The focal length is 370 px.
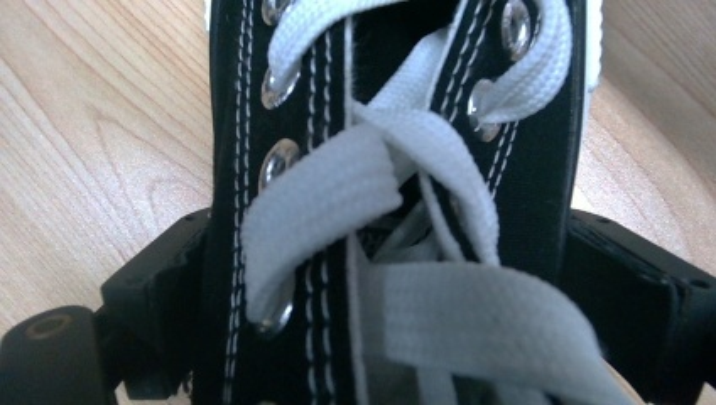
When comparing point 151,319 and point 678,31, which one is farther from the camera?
point 678,31

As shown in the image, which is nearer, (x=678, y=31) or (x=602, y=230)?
(x=602, y=230)

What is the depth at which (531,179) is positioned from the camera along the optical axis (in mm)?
61

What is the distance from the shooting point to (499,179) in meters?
0.060

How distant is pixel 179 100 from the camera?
0.385ft

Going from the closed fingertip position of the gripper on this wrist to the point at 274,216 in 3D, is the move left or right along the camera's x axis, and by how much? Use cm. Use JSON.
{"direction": "left", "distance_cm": 2.1}

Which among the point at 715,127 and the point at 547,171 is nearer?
the point at 547,171

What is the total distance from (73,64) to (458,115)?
0.424 ft

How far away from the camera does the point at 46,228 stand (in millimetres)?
120

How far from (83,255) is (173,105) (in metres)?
0.058

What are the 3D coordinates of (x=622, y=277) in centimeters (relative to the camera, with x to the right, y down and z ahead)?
(4.9, 1.4, 6.8)

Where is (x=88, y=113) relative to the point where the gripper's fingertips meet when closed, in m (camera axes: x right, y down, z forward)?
(-0.097, -0.035, 0.007)

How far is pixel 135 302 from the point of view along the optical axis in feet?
0.193

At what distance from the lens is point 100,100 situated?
119 mm

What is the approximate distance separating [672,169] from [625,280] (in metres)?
0.066

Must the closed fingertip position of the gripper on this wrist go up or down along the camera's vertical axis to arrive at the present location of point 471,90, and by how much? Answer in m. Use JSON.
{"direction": "up", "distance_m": 0.024}

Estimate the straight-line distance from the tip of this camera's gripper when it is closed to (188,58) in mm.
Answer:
82

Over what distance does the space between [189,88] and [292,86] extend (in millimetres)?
79

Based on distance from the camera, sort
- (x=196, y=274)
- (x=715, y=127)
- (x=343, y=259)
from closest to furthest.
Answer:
(x=343, y=259)
(x=196, y=274)
(x=715, y=127)

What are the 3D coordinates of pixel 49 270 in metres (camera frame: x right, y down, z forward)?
(-0.102, 0.023, 0.121)

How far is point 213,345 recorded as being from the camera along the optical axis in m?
0.061

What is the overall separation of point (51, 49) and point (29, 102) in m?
0.019

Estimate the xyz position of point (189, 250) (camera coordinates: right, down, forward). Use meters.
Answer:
(-0.033, 0.009, 0.071)

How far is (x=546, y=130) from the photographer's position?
0.059 meters

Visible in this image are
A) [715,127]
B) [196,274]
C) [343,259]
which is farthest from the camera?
[715,127]

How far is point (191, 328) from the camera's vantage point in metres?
0.069
